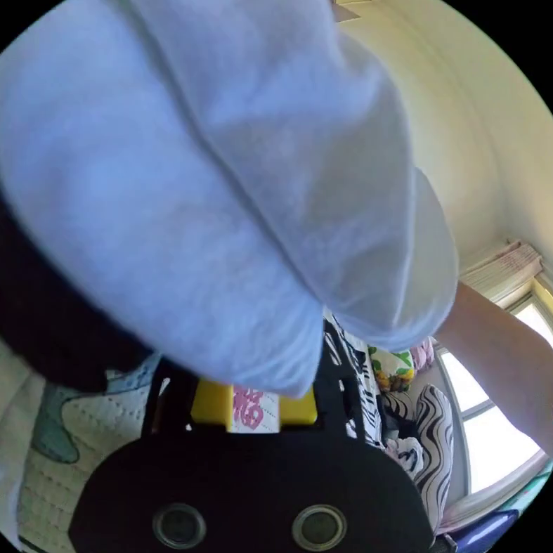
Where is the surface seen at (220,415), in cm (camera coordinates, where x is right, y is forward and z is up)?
(-1.9, 5.6, -4.8)

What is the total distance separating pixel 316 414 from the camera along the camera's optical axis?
0.192 feet

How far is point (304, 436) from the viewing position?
1.81 inches

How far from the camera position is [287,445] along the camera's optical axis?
43mm

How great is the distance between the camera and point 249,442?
0.142 feet

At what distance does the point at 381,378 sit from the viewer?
3.418 feet

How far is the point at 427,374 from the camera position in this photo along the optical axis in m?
1.22

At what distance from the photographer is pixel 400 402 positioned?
38.62 inches

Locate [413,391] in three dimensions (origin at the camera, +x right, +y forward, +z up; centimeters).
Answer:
(101.2, 108.5, -78.1)

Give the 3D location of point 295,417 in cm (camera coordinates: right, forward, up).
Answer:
(0.8, 5.8, -4.9)

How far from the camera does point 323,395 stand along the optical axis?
6.5 cm

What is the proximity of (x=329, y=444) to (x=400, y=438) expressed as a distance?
1.12 meters

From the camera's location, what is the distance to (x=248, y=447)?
0.04m
